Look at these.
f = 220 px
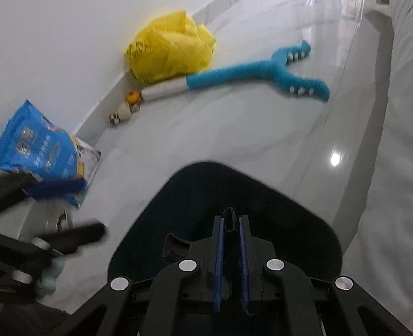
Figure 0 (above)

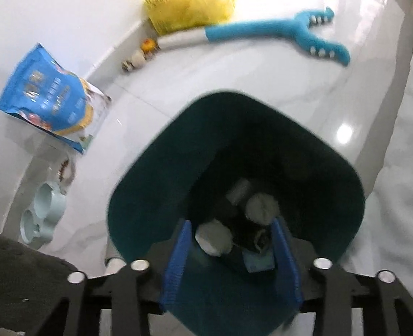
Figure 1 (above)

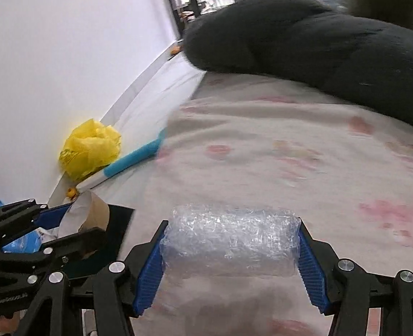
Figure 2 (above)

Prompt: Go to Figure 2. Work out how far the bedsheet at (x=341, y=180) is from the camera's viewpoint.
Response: 0.174 meters

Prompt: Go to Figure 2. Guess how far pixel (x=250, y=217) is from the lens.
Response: 0.105 meters

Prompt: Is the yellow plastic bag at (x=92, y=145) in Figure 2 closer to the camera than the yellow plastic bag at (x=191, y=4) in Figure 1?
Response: no

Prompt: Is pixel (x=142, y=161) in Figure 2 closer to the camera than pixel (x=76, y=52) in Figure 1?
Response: no

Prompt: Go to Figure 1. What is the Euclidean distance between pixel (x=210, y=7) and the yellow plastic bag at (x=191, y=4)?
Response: 0.061 meters

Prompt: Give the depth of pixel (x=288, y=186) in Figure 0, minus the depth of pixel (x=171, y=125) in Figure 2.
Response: 0.191 meters

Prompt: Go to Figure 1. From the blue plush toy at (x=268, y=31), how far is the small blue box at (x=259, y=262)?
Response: 0.651 meters

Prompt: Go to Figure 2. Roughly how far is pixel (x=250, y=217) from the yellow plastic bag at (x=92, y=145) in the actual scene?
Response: 1.009 meters

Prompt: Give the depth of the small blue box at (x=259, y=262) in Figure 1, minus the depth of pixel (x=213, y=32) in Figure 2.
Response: 0.103 meters

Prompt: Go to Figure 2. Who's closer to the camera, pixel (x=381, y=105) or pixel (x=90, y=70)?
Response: pixel (x=381, y=105)

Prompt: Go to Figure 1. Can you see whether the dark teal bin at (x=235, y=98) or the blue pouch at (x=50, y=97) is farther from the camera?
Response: the blue pouch

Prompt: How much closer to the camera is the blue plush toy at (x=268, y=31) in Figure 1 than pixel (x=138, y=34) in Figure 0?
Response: 0.111 meters

